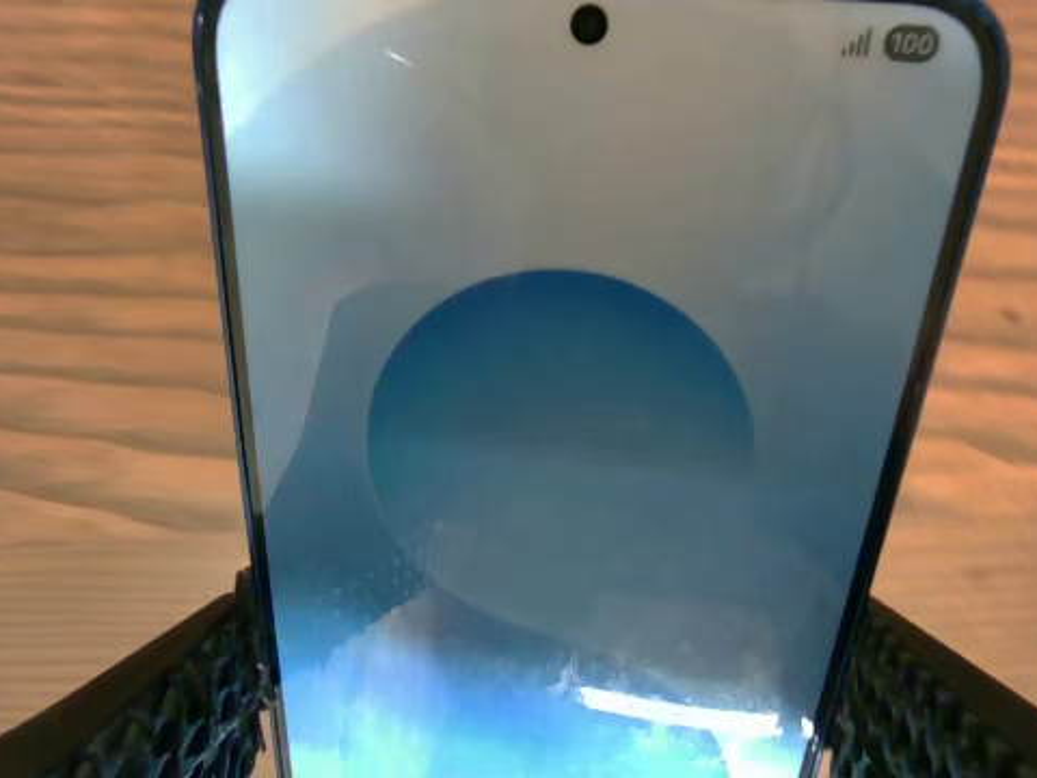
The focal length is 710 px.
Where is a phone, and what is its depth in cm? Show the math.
Position in the image: (593, 217)
Endpoints: (234, 389), (923, 389)
Span in pixels = 923 - 234 = 689 px
True span ≈ 7.6 cm
Depth = focal length × true span / span in pixels = 710 × 7.6 / 689 = 7.8 cm
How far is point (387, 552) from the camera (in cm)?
8.5
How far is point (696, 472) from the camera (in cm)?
8.1
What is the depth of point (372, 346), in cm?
7.7
